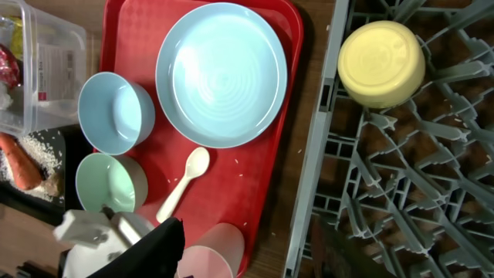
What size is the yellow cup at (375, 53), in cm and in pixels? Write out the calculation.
Real size ≈ 7.3 cm
Edge pixels: (363, 25), (398, 103)
Apparent size = √((398 − 363)² + (103 − 25)²) = 85 px
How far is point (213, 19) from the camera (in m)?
0.33
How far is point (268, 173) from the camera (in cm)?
32.9
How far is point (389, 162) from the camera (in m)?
0.29
